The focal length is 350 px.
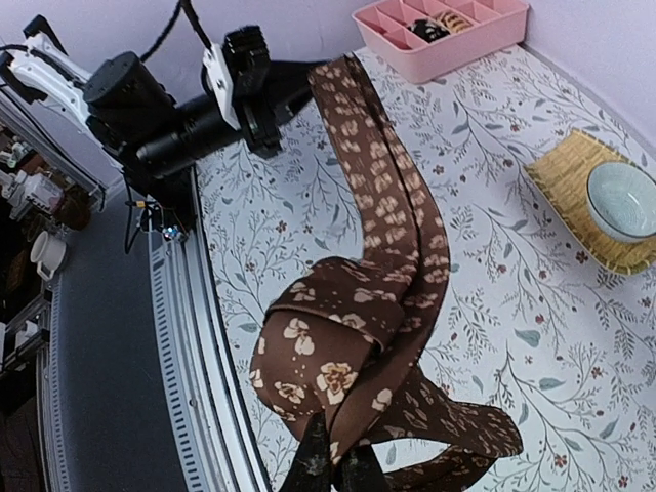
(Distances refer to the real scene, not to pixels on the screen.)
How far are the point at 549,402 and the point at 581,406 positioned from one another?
0.040 metres

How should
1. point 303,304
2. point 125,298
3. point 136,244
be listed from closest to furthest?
point 303,304
point 125,298
point 136,244

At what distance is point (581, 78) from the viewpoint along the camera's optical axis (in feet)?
1.537

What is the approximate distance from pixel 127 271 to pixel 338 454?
670 mm

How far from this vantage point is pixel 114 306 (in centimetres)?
58.3

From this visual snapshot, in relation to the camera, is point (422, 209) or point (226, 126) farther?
point (226, 126)

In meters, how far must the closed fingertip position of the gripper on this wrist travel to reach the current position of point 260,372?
0.026

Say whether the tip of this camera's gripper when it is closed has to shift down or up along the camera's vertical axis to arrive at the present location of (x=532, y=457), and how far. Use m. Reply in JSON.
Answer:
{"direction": "down", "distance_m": 0.177}

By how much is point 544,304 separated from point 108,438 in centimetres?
69.5

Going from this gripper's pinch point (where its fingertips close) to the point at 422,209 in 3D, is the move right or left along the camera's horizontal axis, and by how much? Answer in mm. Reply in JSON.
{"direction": "right", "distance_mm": 30}

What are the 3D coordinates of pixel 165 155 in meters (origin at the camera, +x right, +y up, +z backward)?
(-0.147, 0.079, -0.285)

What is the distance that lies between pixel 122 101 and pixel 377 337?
0.837 ft

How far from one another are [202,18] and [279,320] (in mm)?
721

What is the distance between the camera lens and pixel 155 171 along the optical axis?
0.965ft

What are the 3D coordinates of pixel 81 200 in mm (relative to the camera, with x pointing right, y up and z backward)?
(-652, 113, -756)

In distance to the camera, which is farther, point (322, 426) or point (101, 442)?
point (101, 442)

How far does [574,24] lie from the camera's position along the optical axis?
41.3 cm

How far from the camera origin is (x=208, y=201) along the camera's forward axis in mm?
616

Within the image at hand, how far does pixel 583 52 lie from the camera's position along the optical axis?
1.420 ft

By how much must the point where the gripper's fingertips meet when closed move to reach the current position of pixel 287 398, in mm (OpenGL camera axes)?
(-13, 8, 0)

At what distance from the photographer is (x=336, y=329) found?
0.095m

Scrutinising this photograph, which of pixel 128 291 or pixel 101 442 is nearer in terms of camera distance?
pixel 101 442

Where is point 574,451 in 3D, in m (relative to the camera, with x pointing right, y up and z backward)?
(0.264, -0.225, -0.266)

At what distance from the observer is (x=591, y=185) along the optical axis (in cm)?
33.1

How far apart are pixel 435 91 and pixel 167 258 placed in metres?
0.562

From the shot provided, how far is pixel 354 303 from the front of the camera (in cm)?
10.1

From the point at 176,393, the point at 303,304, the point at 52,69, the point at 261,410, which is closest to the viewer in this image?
the point at 303,304
